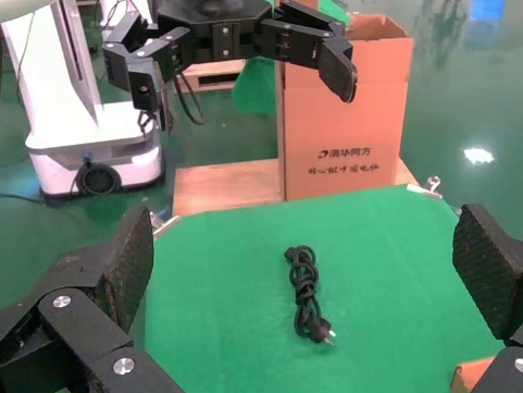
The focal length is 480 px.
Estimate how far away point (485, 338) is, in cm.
68.7
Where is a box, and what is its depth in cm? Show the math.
Location: (338, 136)
Edges: (277, 108), (404, 105)
Size in pixels = sqrt((404 - 277)^2 + (108 - 105)^2) = 127 px
True size ≈ 43.9 cm
Distance from the camera = focal length * true size / size in pixels = 480 * 43.9 / 127 = 165.9 cm
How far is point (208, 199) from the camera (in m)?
2.24
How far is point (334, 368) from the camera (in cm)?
65.8
